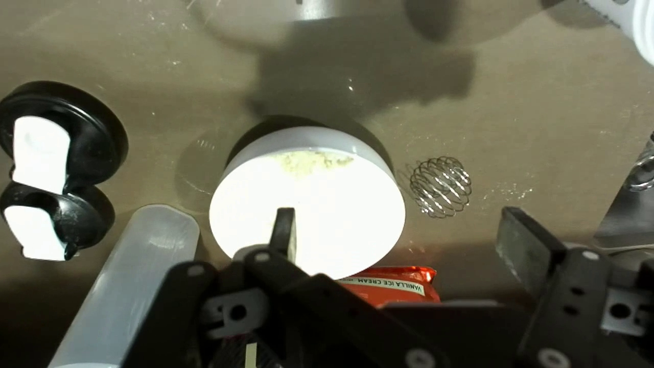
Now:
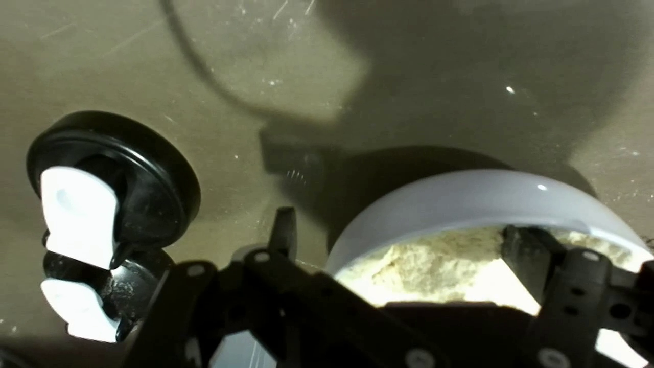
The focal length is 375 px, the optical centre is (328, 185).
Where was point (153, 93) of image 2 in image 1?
[91, 68]
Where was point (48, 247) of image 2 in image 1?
[13, 179]
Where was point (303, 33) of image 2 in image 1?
[192, 33]
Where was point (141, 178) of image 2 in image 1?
[85, 127]
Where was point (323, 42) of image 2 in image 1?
[205, 38]
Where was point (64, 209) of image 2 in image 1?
[29, 147]
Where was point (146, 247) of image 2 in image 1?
[87, 182]
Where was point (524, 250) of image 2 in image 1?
on the gripper
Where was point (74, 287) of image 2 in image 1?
[33, 211]
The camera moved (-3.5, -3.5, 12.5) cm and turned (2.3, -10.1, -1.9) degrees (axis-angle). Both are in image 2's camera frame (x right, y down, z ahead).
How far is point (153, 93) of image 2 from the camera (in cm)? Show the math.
Same point in image 1: (91, 68)
Lens distortion: small
Corrected for the turn = (91, 68) rotated by (-2.3, 10.1, 1.9) degrees = (180, 88)
Disparity in x = 180 - 153 = 27 px
Pixels from centre = 180 - 328 = -148 px
Depth = (focal length × move right - pixels from centre × move ahead) / disparity = (375 × (-3.5) - (-148) × 12.5) / 27 = (-1312.5 - (-1850)) / 27 = 537.5 / 27 = 19.9 cm
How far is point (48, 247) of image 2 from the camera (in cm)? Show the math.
Same point in image 1: (13, 179)
Lens distortion: small
Corrected for the turn = (13, 179) rotated by (-2.3, 10.1, 1.9) degrees = (112, 186)
Disparity in x = 112 - 48 = 64 px
Pixels from centre = 112 - 328 = -216 px
Depth = (focal length × move right - pixels from centre × move ahead) / disparity = (375 × (-3.5) - (-216) × 12.5) / 64 = (-1312.5 - (-2700)) / 64 = 1387.5 / 64 = 21.7 cm
